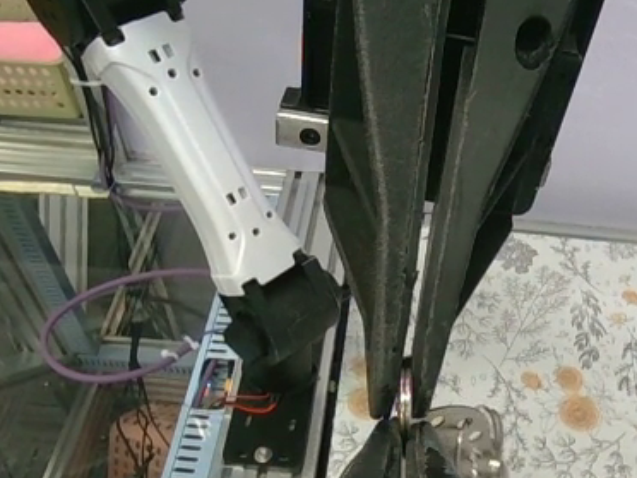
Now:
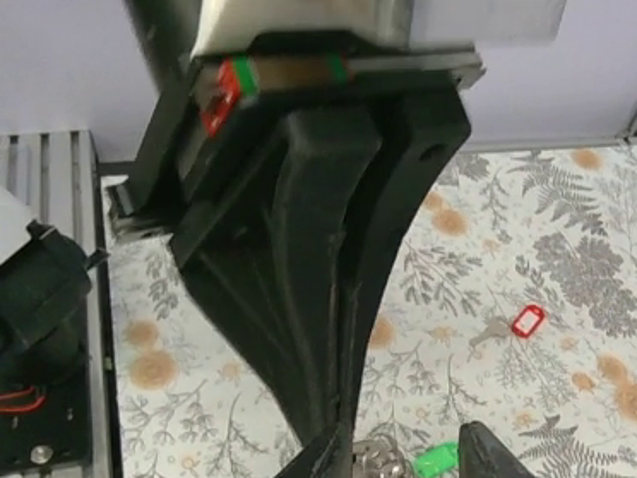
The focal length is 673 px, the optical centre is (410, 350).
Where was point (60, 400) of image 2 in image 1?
[288, 410]
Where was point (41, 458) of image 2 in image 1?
[262, 458]
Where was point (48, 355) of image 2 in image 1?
[289, 369]
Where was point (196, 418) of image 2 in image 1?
hidden
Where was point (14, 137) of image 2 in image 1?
[298, 173]
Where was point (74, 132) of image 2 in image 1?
hidden
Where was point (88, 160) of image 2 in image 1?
hidden
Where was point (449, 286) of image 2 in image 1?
out of view
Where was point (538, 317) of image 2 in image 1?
out of view
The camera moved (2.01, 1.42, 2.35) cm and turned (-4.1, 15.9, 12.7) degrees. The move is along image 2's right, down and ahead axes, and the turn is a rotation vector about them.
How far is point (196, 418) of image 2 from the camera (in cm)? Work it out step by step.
Match in image 1: hidden, so can't triangulate
Depth by eye ≈ 56.1 cm
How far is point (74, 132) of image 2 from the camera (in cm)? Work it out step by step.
Match in image 1: hidden, so can't triangulate
Depth by eye ≈ 73.0 cm
